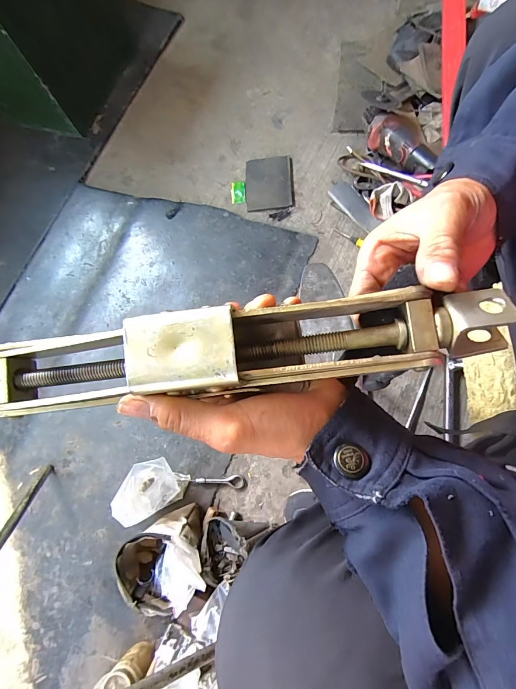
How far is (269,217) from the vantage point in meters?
0.81

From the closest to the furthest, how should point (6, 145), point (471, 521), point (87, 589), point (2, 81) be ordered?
point (471, 521) < point (87, 589) < point (2, 81) < point (6, 145)

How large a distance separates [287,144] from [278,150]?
33 millimetres

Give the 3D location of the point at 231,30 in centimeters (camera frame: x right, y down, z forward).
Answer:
(-6.3, -79.9, 91.2)

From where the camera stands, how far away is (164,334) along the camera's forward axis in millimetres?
184

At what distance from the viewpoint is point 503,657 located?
0.13 m

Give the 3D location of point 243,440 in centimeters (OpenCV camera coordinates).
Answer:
(-0.7, 5.4, 18.6)

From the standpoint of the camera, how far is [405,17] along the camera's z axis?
33.54 inches

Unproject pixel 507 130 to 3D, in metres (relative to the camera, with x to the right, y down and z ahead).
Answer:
(0.180, -0.153, 0.238)

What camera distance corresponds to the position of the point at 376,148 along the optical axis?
77.5 cm

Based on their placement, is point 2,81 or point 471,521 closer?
point 471,521

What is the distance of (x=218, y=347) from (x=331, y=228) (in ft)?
2.24

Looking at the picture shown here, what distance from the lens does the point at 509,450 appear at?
11.35 inches

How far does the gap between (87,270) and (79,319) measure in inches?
4.53

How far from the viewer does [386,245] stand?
235 millimetres

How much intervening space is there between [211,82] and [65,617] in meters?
1.19

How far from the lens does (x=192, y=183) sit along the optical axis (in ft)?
2.78

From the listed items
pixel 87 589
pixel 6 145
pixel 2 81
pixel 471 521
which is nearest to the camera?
pixel 471 521

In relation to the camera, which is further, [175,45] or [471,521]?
[175,45]

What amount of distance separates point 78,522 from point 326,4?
4.310 ft

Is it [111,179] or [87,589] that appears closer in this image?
[87,589]

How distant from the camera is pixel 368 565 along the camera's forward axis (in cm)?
17.5

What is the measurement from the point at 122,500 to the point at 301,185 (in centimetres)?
75.8
